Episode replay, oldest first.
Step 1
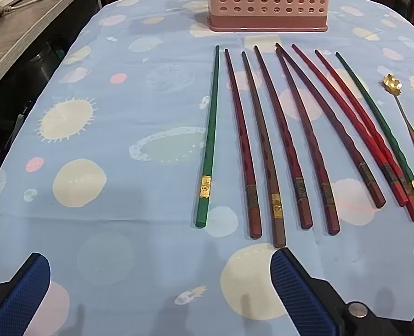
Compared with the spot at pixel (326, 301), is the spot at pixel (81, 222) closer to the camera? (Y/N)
N
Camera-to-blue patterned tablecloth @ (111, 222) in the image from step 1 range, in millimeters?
197 mm
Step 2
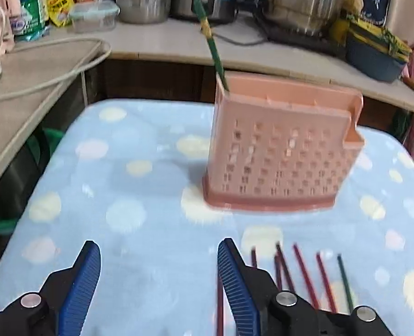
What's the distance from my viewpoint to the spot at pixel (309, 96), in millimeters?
320 mm
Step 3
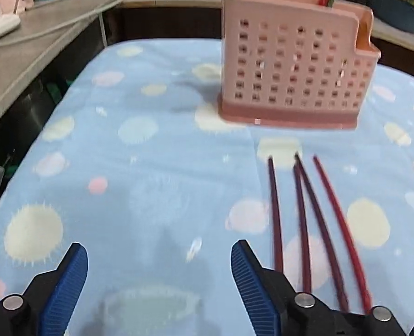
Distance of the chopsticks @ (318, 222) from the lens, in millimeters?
241 mm
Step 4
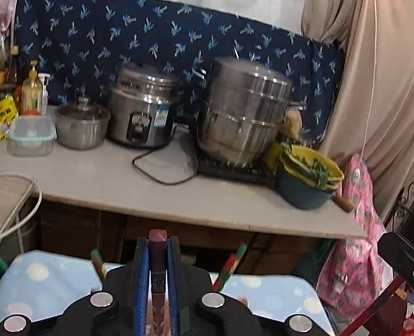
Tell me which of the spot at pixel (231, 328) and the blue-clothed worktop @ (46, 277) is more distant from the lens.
the blue-clothed worktop @ (46, 277)
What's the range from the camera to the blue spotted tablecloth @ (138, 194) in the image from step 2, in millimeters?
342 mm
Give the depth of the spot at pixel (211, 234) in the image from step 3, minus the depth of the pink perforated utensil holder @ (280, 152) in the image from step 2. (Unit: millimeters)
-61 mm
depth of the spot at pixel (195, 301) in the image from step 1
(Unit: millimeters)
162 mm
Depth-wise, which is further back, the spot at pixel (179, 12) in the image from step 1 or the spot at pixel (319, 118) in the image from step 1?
the spot at pixel (179, 12) in the image from step 1
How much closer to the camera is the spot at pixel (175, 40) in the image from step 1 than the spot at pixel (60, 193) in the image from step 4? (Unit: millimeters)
270 mm
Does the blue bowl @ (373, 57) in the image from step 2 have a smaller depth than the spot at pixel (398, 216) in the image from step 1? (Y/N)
N
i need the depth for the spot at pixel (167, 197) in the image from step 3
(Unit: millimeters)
255 mm
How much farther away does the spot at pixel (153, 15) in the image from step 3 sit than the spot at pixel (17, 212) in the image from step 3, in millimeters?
481 mm
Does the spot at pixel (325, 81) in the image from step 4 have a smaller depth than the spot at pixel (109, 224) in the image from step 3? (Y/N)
N
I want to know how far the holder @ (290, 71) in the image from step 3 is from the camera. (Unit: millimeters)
279 mm
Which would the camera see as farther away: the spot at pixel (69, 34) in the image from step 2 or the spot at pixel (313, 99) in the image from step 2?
the spot at pixel (69, 34) in the image from step 2
